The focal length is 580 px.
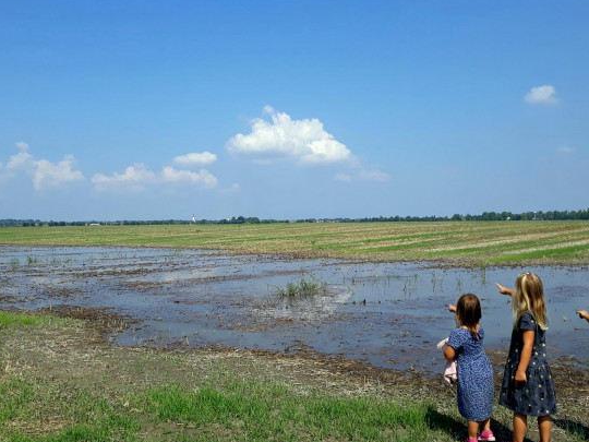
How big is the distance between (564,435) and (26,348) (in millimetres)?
10579

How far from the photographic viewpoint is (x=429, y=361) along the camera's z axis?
1178 cm

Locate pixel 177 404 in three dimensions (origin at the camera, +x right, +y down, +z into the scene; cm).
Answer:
(-166, 259, 818)

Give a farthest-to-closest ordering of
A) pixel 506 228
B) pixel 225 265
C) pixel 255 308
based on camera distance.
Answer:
pixel 506 228
pixel 225 265
pixel 255 308

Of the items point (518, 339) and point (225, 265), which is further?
point (225, 265)

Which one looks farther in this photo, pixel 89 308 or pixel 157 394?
pixel 89 308

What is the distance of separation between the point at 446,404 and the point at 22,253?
51561 millimetres

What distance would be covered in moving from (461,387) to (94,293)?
20.2 m

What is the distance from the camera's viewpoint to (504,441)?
7114 mm

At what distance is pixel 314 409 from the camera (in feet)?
26.5

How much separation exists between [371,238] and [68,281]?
3770 cm

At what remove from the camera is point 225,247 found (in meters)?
57.6

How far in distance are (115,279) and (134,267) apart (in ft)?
23.3

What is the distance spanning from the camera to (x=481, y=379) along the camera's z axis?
6664mm

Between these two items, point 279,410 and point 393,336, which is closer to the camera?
point 279,410

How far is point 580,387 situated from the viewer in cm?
975

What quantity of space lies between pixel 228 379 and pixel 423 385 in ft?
10.9

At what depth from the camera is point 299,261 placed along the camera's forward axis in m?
39.6

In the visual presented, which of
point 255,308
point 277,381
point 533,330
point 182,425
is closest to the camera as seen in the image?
point 533,330

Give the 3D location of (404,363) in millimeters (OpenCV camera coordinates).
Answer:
(2170, 2842, 11627)

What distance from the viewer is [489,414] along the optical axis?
6724mm

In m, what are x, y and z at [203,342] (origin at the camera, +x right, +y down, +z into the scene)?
(-2.21, 2.94, 14.00)

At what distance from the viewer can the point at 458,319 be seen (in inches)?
265
